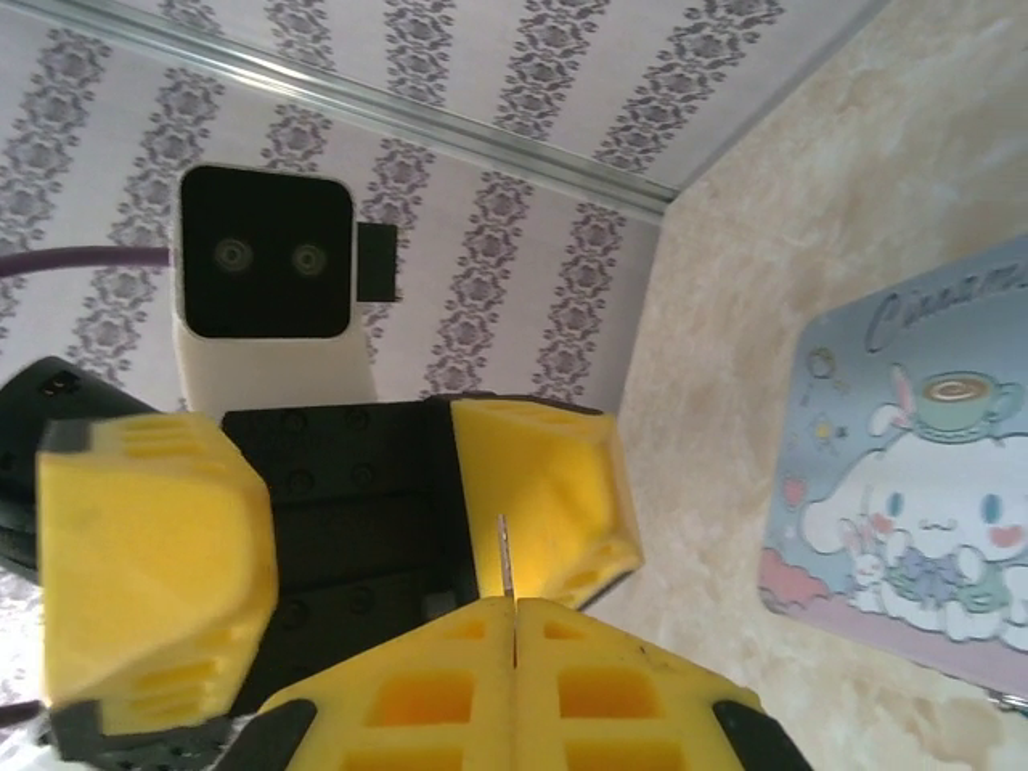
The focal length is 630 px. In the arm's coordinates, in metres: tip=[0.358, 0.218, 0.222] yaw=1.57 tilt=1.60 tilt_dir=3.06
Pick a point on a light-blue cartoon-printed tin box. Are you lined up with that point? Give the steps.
Light-blue cartoon-printed tin box: pixel (897, 538)
Spot straight below the gripper: (518, 631)
Error right in the picture ~ -0.009 m (as if seen from straight overhead; perspective puts the point's pixel right of the landing spot)
Error up in the picture ~ 0.096 m
Picture right, in the arm's axes = (cos(yaw), sin(yaw)) = (cos(1.57), sin(1.57)) = (0.001, 1.000)
Picture up, in the arm's axes = (-sin(yaw), cos(yaw)) = (-1.000, 0.001)
Move = error right * picture right + error up * picture up = -0.009 * (0.001, 1.000) + 0.096 * (-1.000, 0.001) = (-0.096, -0.009) m
New position = tip + move = (0.358, 0.218) + (-0.096, -0.009) = (0.262, 0.209) m
Length of the move = sqrt((-0.096)**2 + (-0.009)**2) = 0.096 m
Lined up (within 0.02 m)? 0.096 >= 0.02, so no
